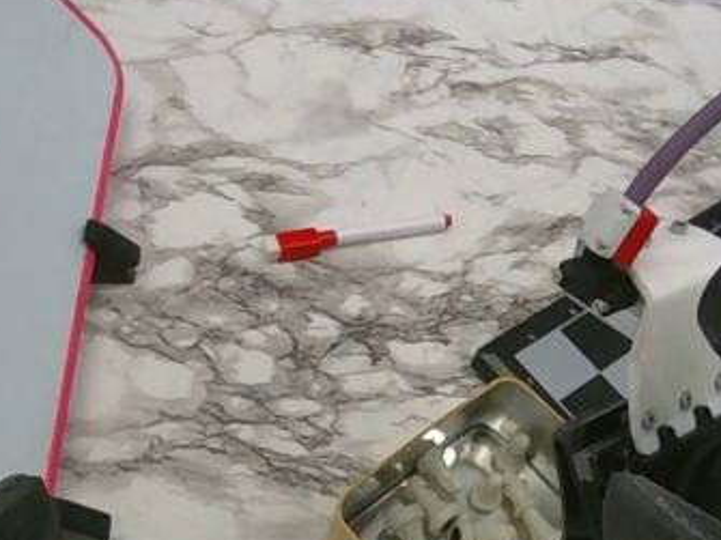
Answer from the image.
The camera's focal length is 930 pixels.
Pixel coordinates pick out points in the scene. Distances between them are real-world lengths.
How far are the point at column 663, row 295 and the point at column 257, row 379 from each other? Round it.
9 in
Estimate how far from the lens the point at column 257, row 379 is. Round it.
18 in
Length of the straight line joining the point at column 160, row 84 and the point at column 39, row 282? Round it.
8 in
